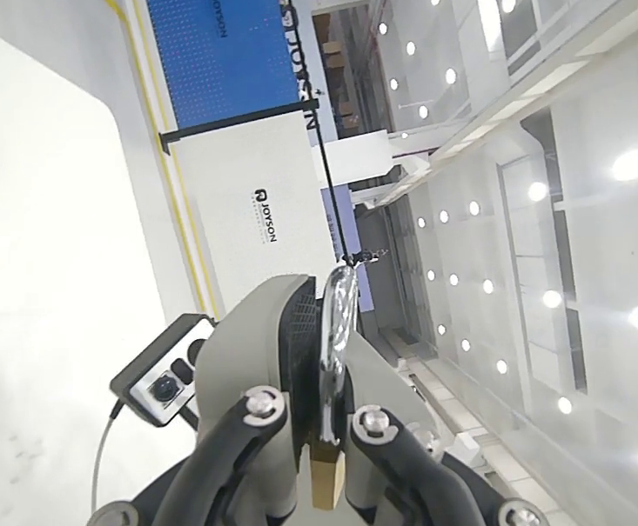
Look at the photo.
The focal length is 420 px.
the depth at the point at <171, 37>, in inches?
129.3
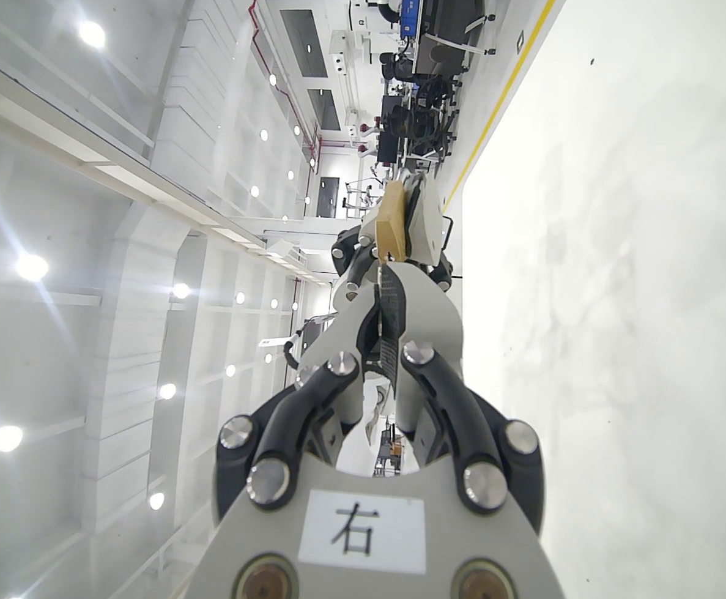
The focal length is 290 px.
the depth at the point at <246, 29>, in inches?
170.2
